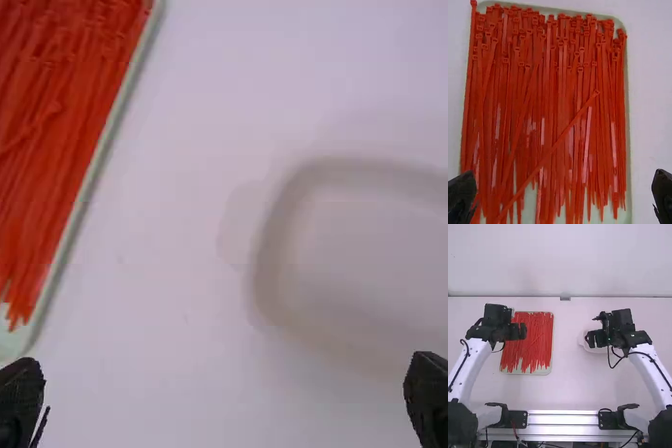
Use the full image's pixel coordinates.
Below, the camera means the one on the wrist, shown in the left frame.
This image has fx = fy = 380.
Query: How far left/right must the TCP travel to sit in line with the white dish seen at (271, 271)?
Result: Right 0.035 m
Query: Would the white dish seen at (271, 271) remain out ahead of the end effector after it moves 0.088 m forward?
Result: Yes
